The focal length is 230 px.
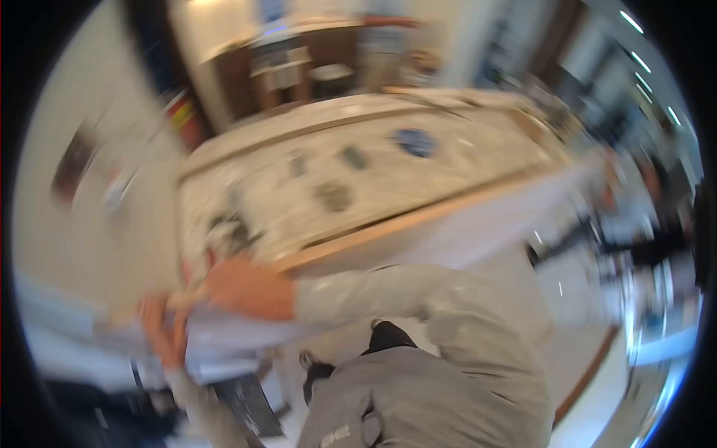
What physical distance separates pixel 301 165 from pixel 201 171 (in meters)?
0.423

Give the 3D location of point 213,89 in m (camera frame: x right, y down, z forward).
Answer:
(-1.222, -1.202, 1.284)

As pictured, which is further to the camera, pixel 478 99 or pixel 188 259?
pixel 478 99

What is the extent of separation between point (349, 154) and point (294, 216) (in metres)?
0.308

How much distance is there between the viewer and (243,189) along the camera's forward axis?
2.343 ft

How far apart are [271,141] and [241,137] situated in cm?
15.9

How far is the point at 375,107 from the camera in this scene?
886 mm

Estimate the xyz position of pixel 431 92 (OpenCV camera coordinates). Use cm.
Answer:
(35.9, -74.0, 97.3)

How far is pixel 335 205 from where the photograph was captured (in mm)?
726

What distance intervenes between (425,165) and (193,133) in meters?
1.596

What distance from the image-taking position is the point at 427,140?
867mm

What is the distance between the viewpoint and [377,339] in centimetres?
98.0

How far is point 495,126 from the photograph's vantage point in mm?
969

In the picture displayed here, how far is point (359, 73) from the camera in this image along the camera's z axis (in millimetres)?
1542

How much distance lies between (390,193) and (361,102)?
472 millimetres

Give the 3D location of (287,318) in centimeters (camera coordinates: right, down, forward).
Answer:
(-10.3, 11.4, 29.0)

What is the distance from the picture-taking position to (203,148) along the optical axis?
0.764 metres

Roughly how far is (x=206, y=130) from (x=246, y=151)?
3.801 feet

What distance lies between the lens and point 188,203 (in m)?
0.673
